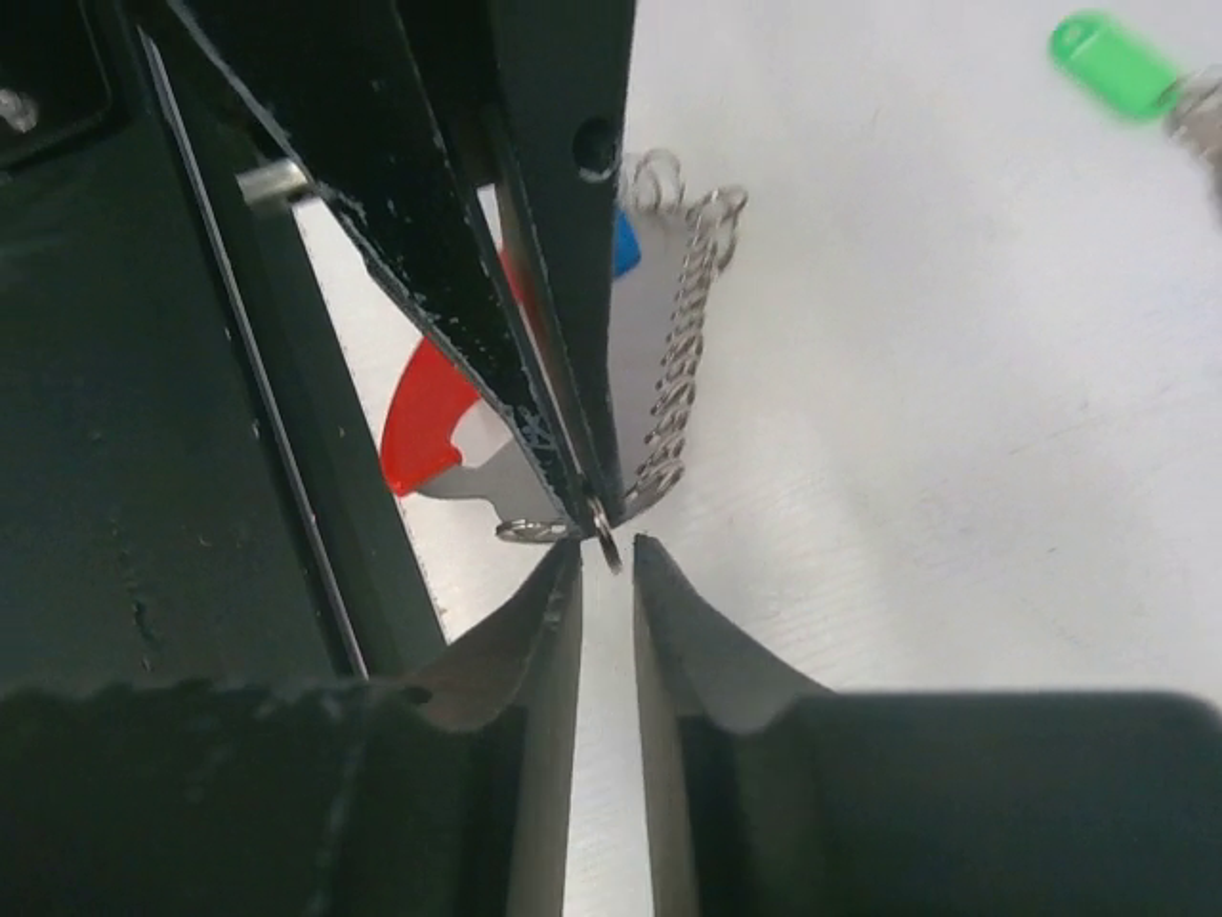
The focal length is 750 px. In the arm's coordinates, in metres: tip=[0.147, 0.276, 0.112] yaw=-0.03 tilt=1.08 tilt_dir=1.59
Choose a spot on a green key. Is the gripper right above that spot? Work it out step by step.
Green key: at (1093, 46)
Going straight down, the gripper lands at: (638, 580)
Error right in the image ≈ 0.162 m
Error up in the image ≈ 0.182 m
Image right, in the arm's axes = (cos(yaw), sin(yaw)) = (cos(-0.03), sin(-0.03)) = (1.000, -0.030)
Image up, in the arm's axes = (-sin(yaw), cos(yaw)) = (0.030, 1.000)
Move = error right · image right + error up · image up = 0.162 · (1.000, -0.030) + 0.182 · (0.030, 1.000) = (0.167, 0.177) m
New position = tip + move = (0.147, 0.276) + (0.167, 0.177) = (0.314, 0.453) m
Length of the move = √(0.167² + 0.177²) = 0.243 m
Lined up (within 0.02 m)? 0.243 ≥ 0.02, so no
